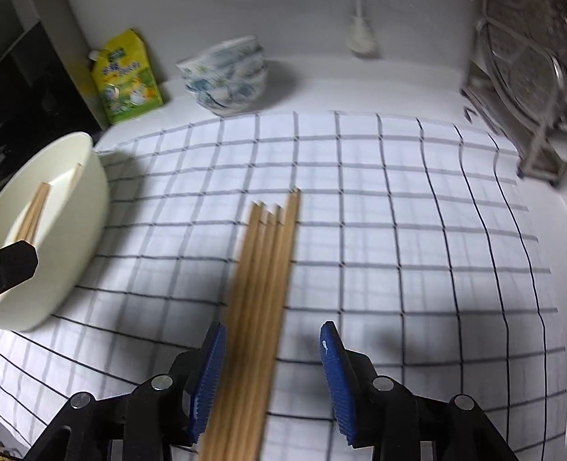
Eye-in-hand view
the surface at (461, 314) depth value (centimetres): 18
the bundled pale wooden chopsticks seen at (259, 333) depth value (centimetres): 19
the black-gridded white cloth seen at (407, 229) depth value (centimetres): 23
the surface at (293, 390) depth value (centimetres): 16
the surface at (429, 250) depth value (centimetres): 21
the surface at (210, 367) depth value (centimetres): 9
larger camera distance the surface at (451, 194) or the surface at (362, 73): surface at (362, 73)
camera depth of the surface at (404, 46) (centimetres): 35
